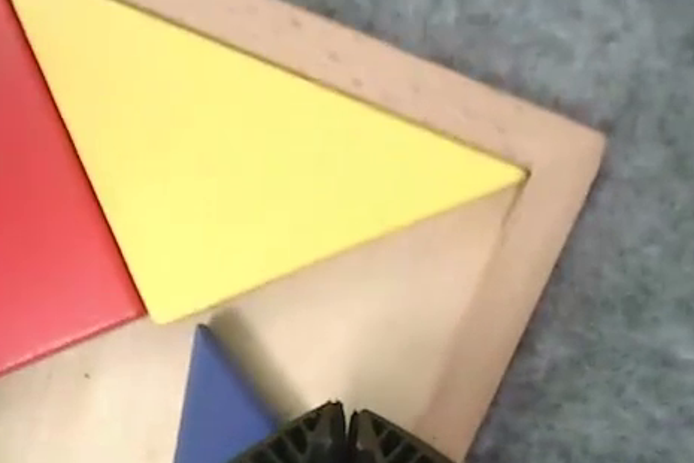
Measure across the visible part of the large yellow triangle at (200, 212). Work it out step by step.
Actual size: about 4.9 cm
Opposite edges: (156, 319), (264, 61)
Size in the image = sqrt((264 - 156)^2 + (319 - 61)^2) = 280 px
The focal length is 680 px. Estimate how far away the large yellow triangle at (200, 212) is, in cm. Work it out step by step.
Depth = focal length * actual size / size in the image = 680 * 4.9 / 280 = 11.9 cm
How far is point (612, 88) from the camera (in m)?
0.118
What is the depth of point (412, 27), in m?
0.120
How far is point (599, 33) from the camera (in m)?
0.117
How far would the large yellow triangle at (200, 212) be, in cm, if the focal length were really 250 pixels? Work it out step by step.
Depth = focal length * actual size / size in the image = 250 * 4.9 / 280 = 4.4 cm
